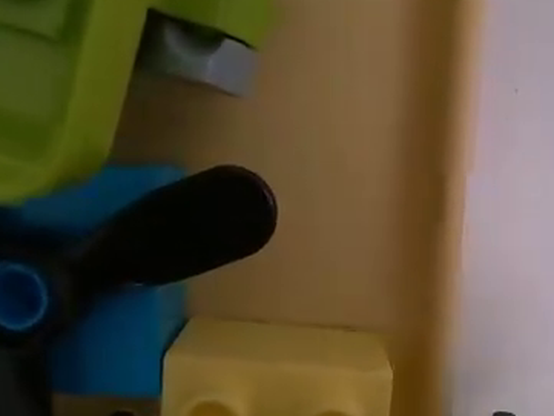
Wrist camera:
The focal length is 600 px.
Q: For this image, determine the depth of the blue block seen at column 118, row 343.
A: Estimated at 8.4 centimetres.
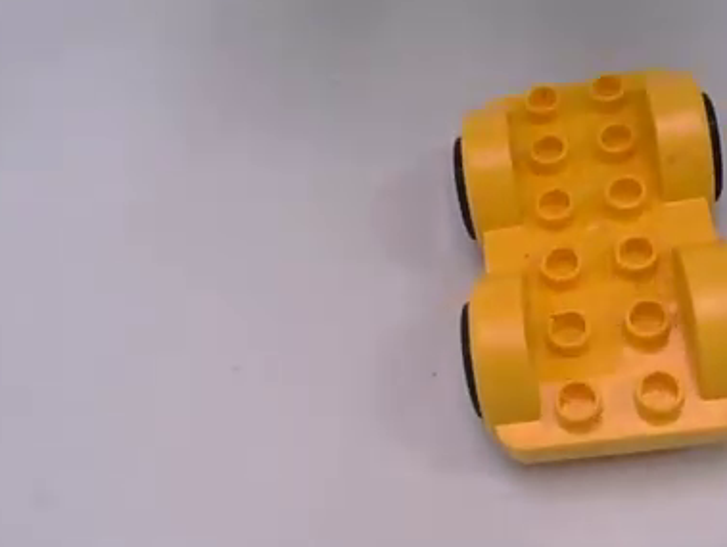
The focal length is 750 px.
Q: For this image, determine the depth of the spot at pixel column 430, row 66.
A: Estimated at 23.9 centimetres.
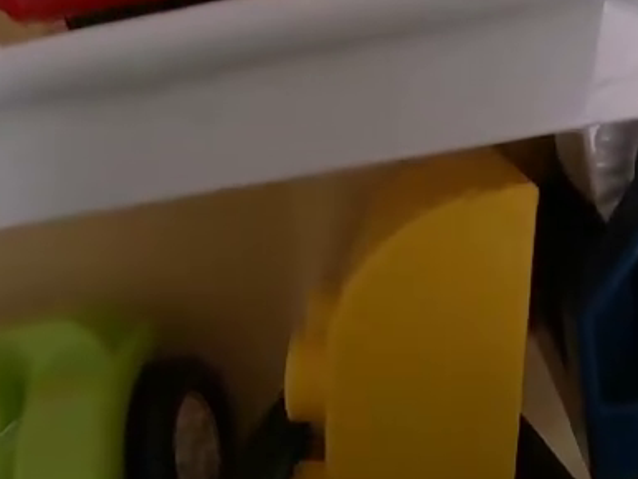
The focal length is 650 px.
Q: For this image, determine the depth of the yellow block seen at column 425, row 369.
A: Estimated at 6.5 centimetres.
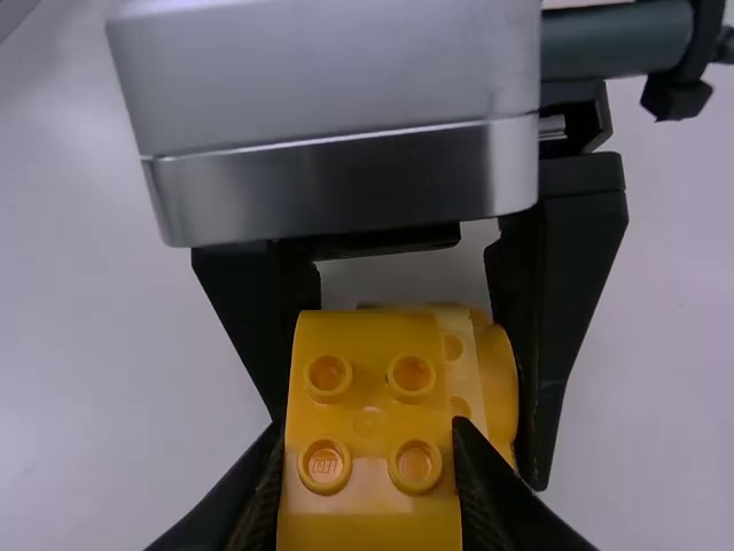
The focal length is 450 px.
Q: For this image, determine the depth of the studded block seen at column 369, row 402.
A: Estimated at 8.9 centimetres.
